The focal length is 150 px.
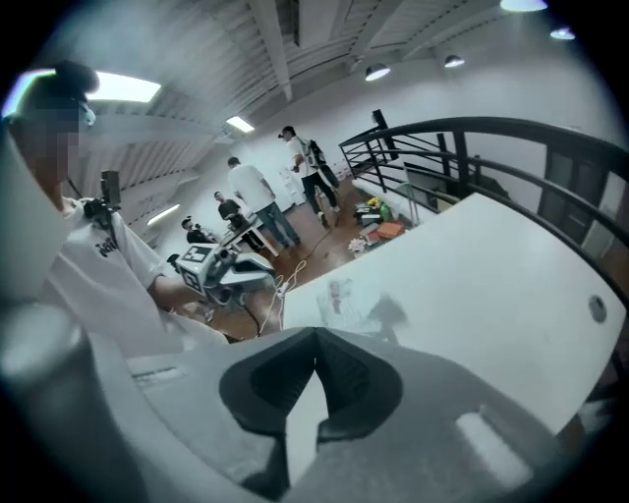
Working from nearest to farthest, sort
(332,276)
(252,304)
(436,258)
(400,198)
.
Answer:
(436,258)
(332,276)
(400,198)
(252,304)

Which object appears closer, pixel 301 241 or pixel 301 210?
pixel 301 241

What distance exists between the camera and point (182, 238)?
172.06 inches

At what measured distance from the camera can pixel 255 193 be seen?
7.236 feet

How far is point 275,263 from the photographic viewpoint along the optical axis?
257.3 centimetres

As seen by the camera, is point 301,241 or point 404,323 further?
point 301,241

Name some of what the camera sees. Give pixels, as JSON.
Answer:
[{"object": "pale pack", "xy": [344, 295]}]

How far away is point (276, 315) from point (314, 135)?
4449mm

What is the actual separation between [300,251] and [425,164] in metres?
3.976

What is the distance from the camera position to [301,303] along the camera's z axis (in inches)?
18.48

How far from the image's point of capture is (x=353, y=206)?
2.658m

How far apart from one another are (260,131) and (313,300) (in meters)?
4.766

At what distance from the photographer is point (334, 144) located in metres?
3.679

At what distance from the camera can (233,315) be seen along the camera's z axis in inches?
83.44

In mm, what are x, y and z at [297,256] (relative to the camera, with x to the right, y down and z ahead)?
(-296, 68, 2370)

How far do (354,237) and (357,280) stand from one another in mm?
1657

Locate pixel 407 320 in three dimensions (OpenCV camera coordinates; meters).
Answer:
(0.188, 0.140, 0.262)

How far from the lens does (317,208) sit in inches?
103.39
